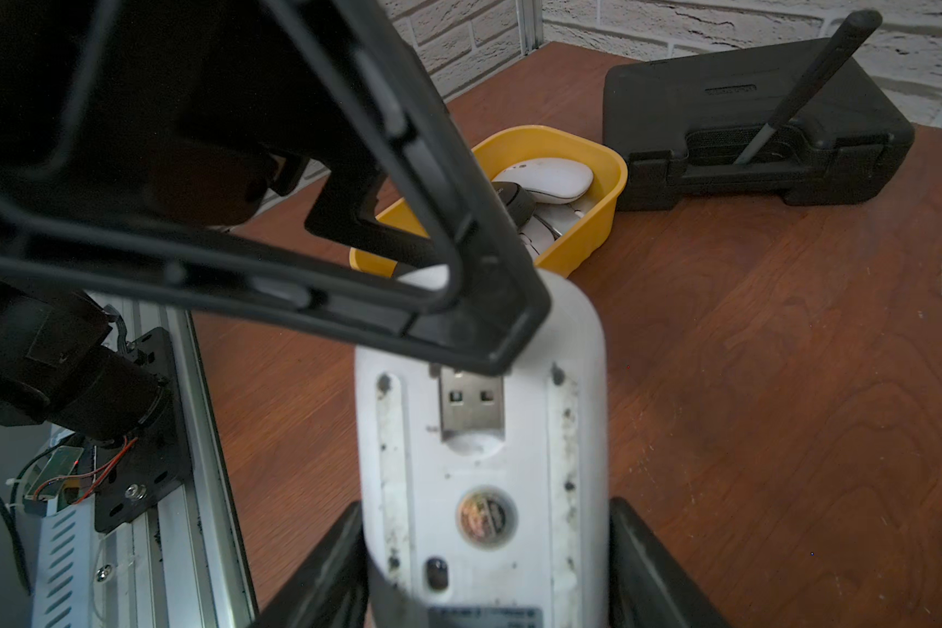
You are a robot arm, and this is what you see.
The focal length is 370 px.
the black case at 684,110 → the white mouse at 556,178 length: 14 centimetres
the black case at 684,110 range from camera: 36 centimetres
physical length of the white mouse at 556,178: 10 centimetres
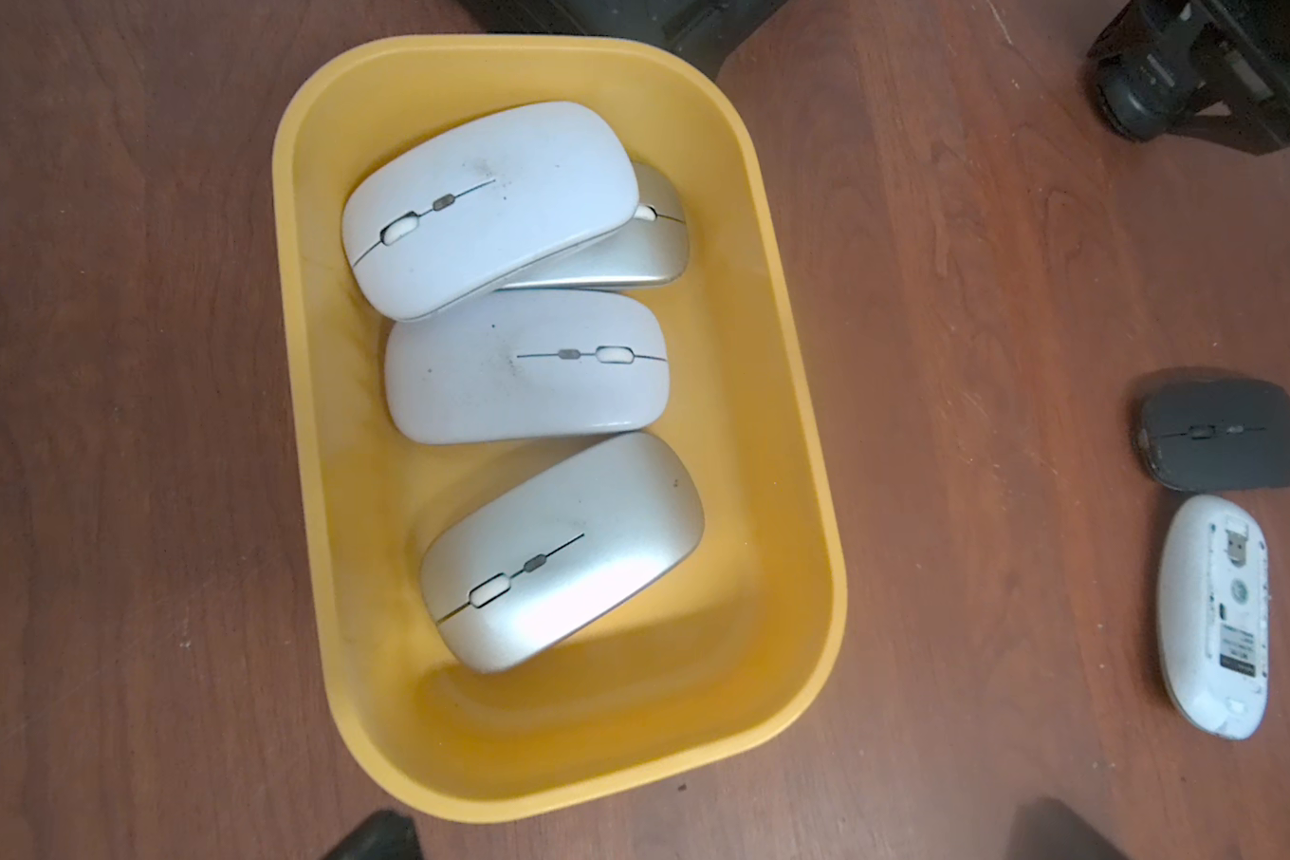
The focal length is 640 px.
the silver mouse at 600,523 → the storage box at 702,665 length: 7 centimetres
the black mouse at 1221,436 range from camera: 35 centimetres
physical length of the silver mouse at 600,523: 11 centimetres
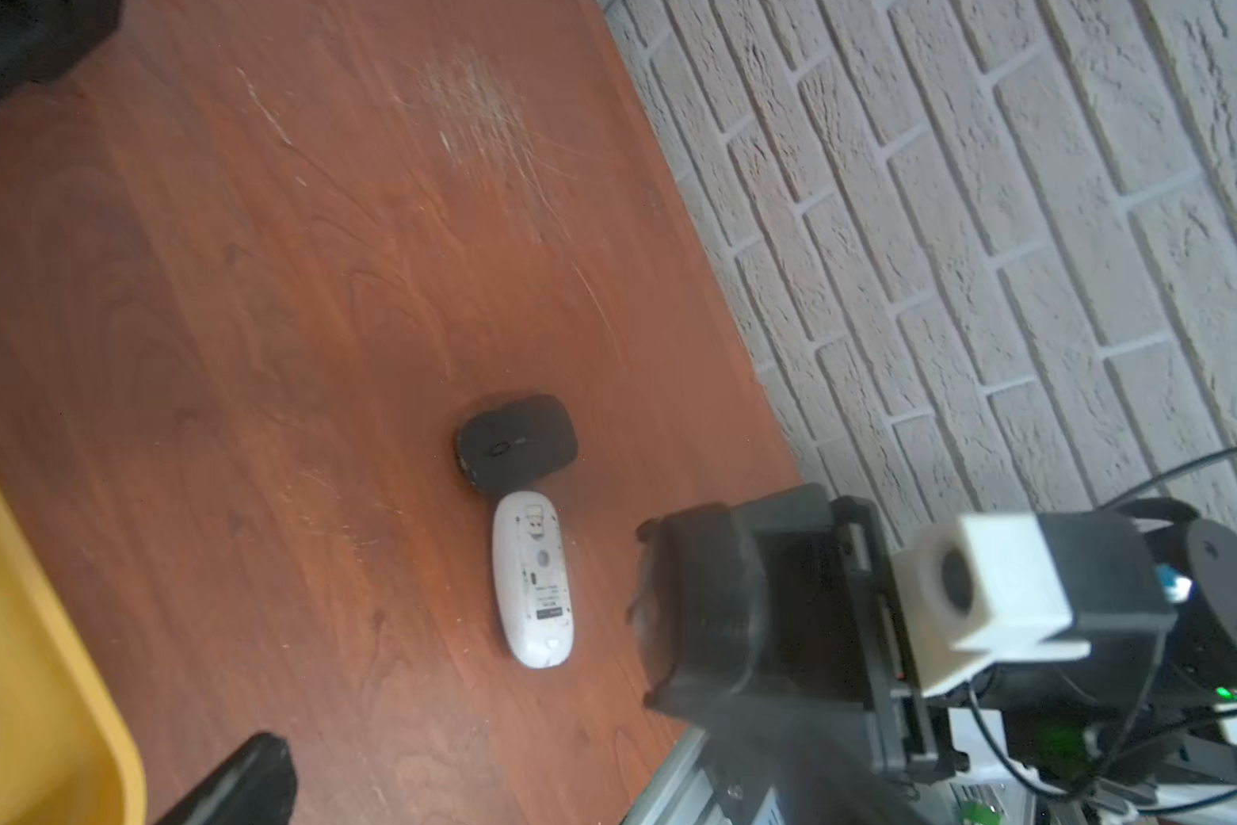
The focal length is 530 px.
the white mouse at 528,536 range from camera: 37 centimetres
